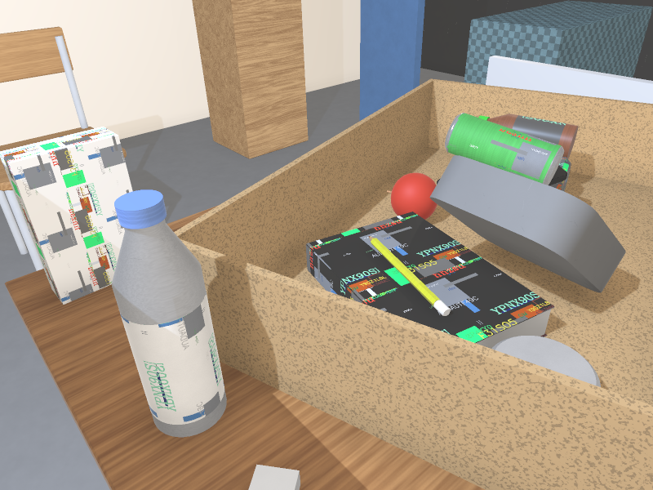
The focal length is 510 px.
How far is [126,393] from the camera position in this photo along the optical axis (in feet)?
1.447

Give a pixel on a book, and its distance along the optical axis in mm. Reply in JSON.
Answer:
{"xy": [440, 268], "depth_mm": 522}

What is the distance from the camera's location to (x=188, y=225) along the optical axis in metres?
0.446

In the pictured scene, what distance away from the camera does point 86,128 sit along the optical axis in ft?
6.926

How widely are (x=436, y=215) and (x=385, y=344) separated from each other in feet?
1.256

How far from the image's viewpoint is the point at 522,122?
2.338ft

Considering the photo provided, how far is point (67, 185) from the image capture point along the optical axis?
1.657 ft

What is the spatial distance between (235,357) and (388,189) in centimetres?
40.4

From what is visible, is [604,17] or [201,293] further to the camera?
[604,17]

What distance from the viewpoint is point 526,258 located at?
1.888ft

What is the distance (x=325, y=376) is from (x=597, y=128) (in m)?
0.603

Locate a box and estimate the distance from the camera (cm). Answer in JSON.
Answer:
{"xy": [72, 207], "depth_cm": 51.6}

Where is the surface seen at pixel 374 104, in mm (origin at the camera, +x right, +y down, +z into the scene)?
(260, -762, 2753)

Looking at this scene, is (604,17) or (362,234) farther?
(604,17)

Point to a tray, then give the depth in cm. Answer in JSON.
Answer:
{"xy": [530, 220], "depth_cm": 42.5}

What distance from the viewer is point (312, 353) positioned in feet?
1.278

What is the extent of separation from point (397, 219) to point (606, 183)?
0.373 meters

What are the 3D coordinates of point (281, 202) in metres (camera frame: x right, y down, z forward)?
(-0.049, -0.047, 0.552)

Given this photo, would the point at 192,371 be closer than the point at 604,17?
Yes

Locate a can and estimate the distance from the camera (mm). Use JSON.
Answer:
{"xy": [504, 148], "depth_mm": 606}

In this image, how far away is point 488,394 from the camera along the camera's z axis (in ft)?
1.028
